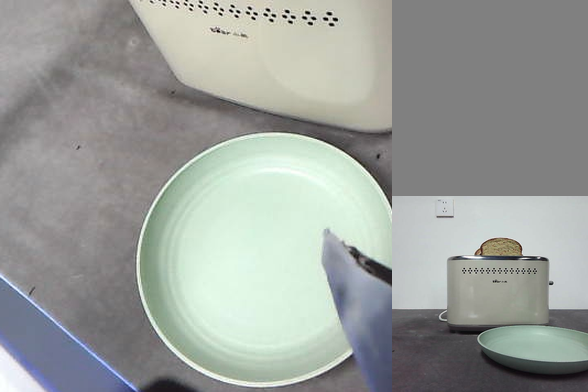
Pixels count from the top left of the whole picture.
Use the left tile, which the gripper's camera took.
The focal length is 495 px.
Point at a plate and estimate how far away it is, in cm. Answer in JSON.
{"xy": [270, 259], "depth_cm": 39.1}
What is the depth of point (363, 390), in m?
0.325
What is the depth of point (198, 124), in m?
0.488
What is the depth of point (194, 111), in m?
0.499
